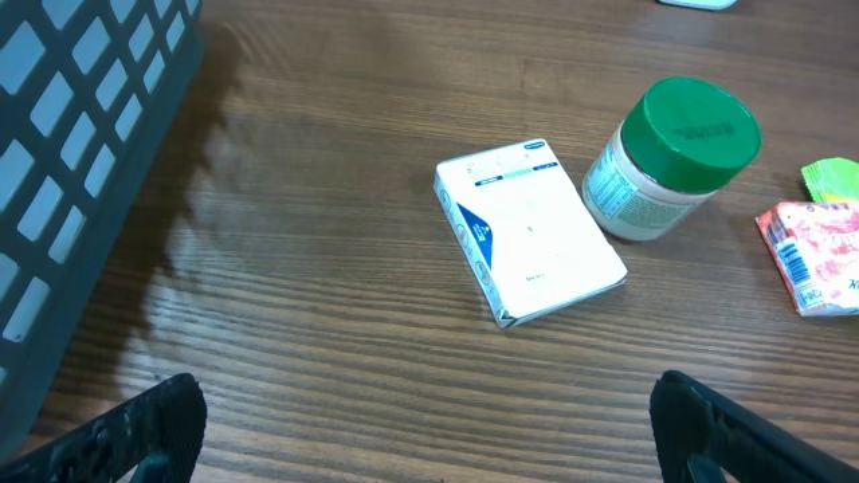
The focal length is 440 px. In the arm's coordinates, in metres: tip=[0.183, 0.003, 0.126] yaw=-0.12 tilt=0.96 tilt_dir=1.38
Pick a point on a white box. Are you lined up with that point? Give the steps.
White box: pixel (544, 260)
Where the gripper would land if lowered vertically: (398, 442)
Gap right in the image ≈ 0.079 m
Gap up in the image ≈ 0.097 m
Image right, in the arm's axes = (cos(yaw), sin(yaw)) = (cos(-0.12), sin(-0.12)) = (0.993, -0.120)
Image up, in the arm's axes = (-sin(yaw), cos(yaw)) = (0.120, 0.993)
Move = gap right × image right + gap up × image up = 0.079 × (0.993, -0.120) + 0.097 × (0.120, 0.993) = (0.090, 0.087) m
Goal = tip + move = (0.183, 0.003) + (0.090, 0.087) = (0.273, 0.090) m
Length of the move = √(0.090² + 0.087²) = 0.125 m
Lined up (within 0.02 m)? 0.125 ≥ 0.02, so no
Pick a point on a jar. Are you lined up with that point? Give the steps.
Jar: pixel (687, 140)
Where the gripper would land if lowered vertically: (398, 442)
Gap right in the image ≈ 0.142 m
Gap up in the image ≈ 0.142 m
Image right, in the arm's axes = (cos(yaw), sin(yaw)) = (cos(-0.12), sin(-0.12)) = (0.993, -0.120)
Image up, in the arm's axes = (-sin(yaw), cos(yaw)) = (0.120, 0.993)
Move = gap right × image right + gap up × image up = 0.142 × (0.993, -0.120) + 0.142 × (0.120, 0.993) = (0.158, 0.124) m
Goal = tip + move = (0.183, 0.003) + (0.158, 0.124) = (0.341, 0.127) m
Length of the move = √(0.158² + 0.124²) = 0.201 m
Lined up (within 0.02 m)? 0.201 ≥ 0.02, so no
